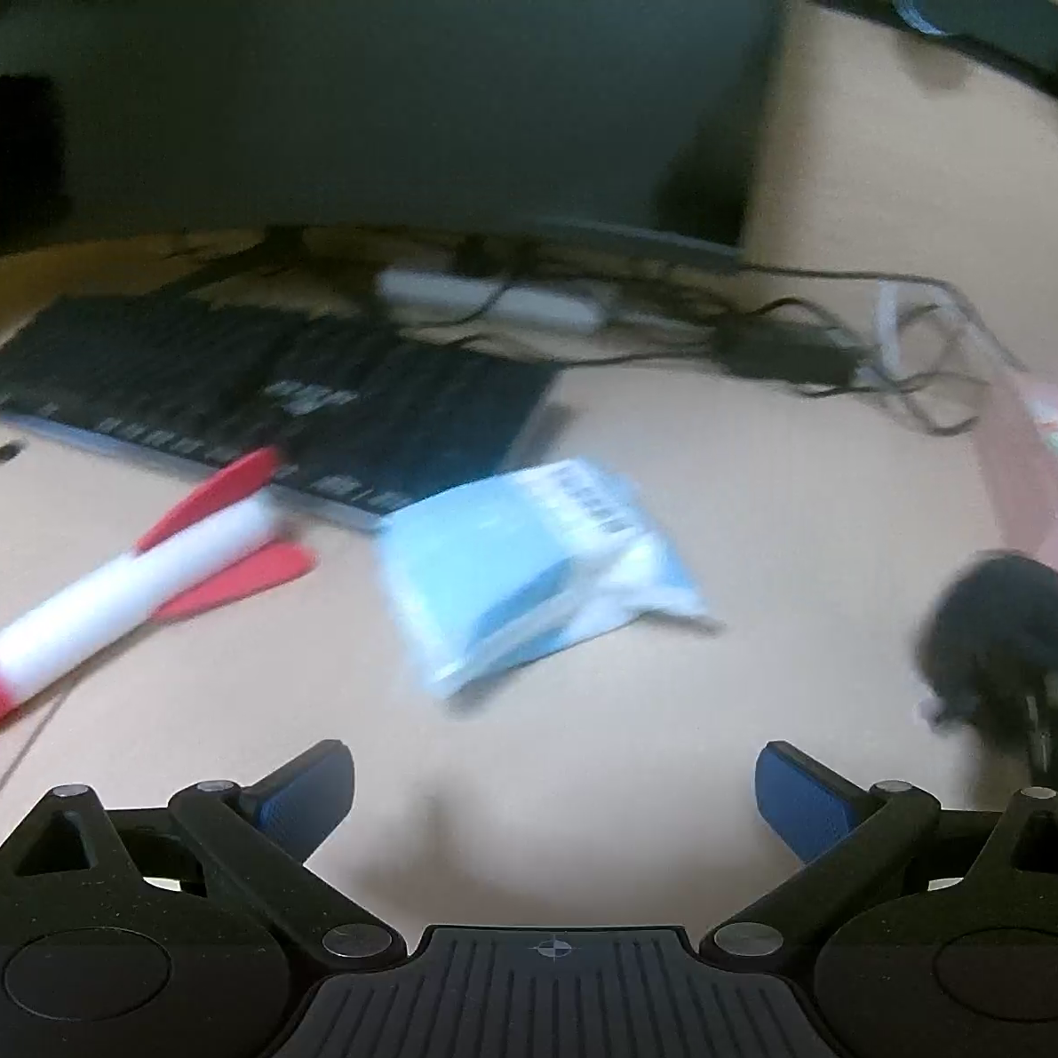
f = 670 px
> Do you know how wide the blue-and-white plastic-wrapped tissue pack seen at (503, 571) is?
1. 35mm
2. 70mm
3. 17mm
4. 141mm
2. 70mm
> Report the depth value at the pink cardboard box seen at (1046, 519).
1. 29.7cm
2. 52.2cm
1. 29.7cm
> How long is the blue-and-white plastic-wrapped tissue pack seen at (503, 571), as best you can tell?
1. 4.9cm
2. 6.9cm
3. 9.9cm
3. 9.9cm
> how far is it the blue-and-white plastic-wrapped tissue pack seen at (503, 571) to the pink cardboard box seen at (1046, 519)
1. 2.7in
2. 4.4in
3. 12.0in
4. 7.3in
3. 12.0in
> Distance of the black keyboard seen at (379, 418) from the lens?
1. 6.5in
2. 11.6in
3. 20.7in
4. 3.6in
2. 11.6in
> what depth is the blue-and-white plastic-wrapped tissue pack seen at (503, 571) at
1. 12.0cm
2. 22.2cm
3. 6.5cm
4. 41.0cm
2. 22.2cm
